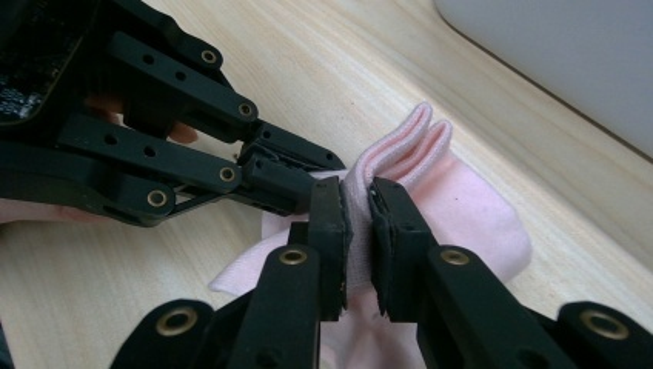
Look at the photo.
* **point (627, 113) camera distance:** 0.138 meters
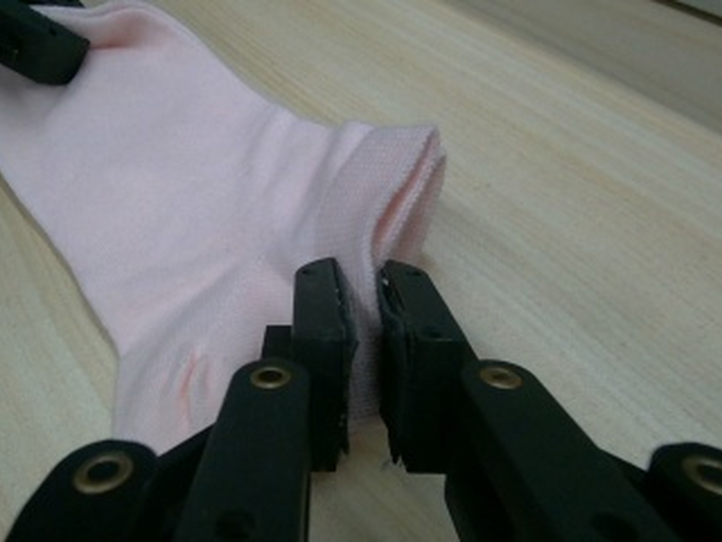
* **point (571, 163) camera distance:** 0.150 meters
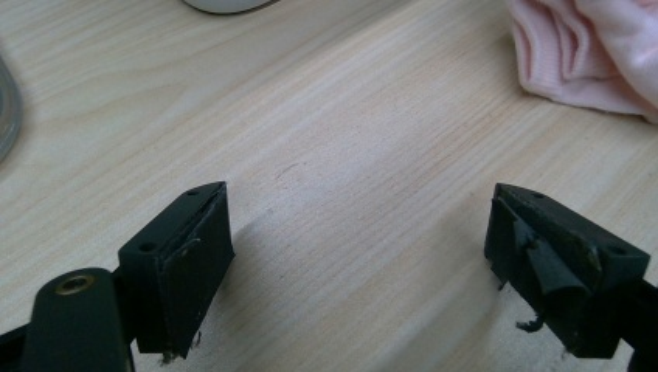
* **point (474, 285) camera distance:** 0.098 meters
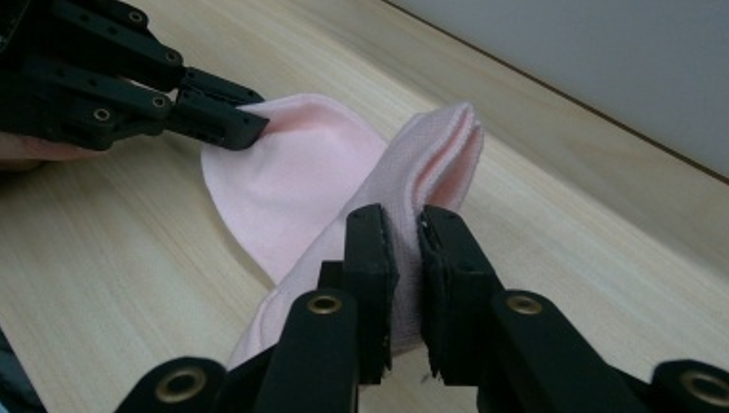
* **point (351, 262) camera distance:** 0.076 meters
